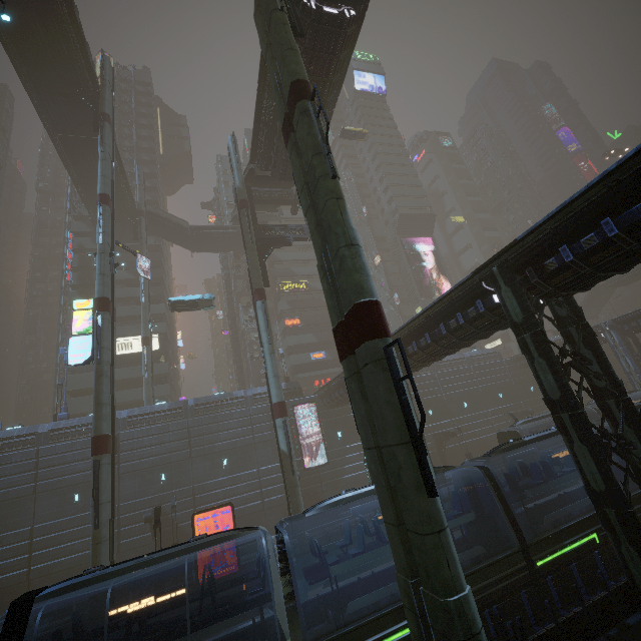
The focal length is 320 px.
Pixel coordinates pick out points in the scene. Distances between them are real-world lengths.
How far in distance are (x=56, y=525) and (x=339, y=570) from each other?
28.8 meters

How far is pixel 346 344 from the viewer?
934 cm

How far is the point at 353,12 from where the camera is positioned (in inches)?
710

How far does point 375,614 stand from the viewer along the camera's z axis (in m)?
9.34

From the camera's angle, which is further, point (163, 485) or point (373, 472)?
point (163, 485)

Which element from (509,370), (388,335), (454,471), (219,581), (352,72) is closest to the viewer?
(388,335)

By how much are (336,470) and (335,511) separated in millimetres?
3758

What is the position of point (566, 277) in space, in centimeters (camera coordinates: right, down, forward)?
(848, -147, 1105)

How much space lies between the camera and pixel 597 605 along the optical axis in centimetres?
981

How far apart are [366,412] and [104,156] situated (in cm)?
3014

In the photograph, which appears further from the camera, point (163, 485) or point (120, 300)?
point (120, 300)

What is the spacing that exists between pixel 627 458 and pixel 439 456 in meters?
29.2

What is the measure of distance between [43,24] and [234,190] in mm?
17962

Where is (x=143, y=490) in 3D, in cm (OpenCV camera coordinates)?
(-1579, 1516, 2862)

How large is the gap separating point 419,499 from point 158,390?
43.0m

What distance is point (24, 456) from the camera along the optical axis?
2709 centimetres

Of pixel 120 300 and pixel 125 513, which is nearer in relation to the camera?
pixel 125 513

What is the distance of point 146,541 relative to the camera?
27.1 metres

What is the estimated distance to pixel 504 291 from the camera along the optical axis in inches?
509

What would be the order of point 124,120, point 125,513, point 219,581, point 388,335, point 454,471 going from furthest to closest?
point 124,120, point 125,513, point 219,581, point 454,471, point 388,335

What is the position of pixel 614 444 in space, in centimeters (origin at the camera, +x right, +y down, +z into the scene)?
(1407, 592, 1534)

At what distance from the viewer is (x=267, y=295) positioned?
53.8m

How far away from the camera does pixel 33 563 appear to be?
2473cm
